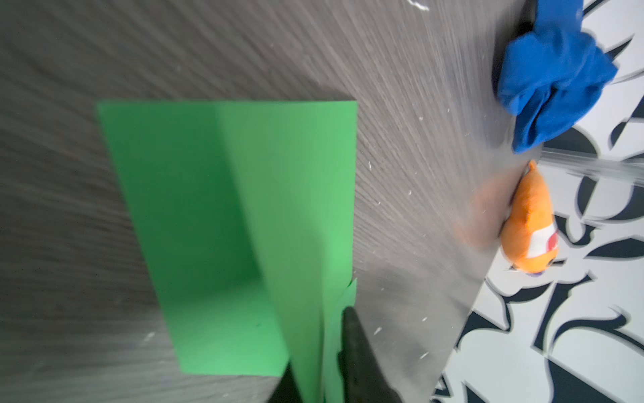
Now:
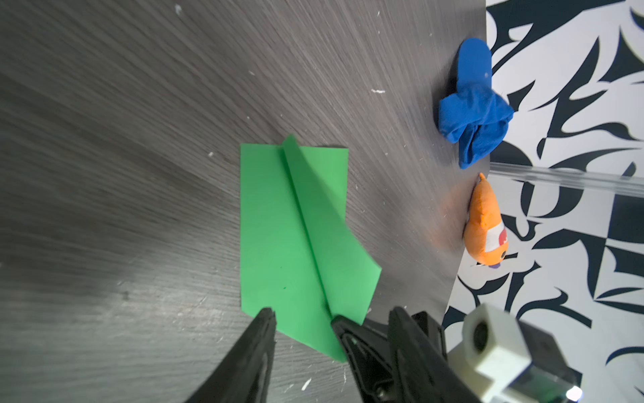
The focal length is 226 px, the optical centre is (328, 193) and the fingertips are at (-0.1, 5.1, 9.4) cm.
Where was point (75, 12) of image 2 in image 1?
out of view
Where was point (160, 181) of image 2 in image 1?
out of view
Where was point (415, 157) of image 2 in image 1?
[460, 129]
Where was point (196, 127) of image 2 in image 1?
out of view
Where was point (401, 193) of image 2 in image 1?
[436, 180]
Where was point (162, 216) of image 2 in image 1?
out of view
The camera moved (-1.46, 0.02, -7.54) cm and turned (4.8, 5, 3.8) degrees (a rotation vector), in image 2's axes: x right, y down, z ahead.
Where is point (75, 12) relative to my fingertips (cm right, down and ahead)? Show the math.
In image 1: out of view, so can't triangulate
Estimated depth ≈ 7.7 cm
Right of the camera ≈ -8.8 cm
Down from the camera ≈ -5.7 cm
From the fingertips = (right, down, depth) - fingertips = (-8.8, -5.7, 7.7) - (-0.1, 5.1, 9.4) = (-8.7, -10.8, -1.7) cm
Between the fingers? no
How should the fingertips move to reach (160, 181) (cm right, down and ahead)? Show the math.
In image 1: out of view, so can't triangulate
Estimated depth ≈ 10.3 cm
Right of the camera = (x - centre x) * depth / focal length = (160 - 328) * 10.3 / 226 = -7.7 cm
Down from the camera = (y - centre y) * depth / focal length = (181 - 193) * 10.3 / 226 = -0.5 cm
From the fingertips = (right, down, depth) - fingertips = (-7.7, -0.5, 10.3) - (-0.1, 5.1, 9.4) = (-7.6, -5.6, 0.9) cm
Between the fingers? no
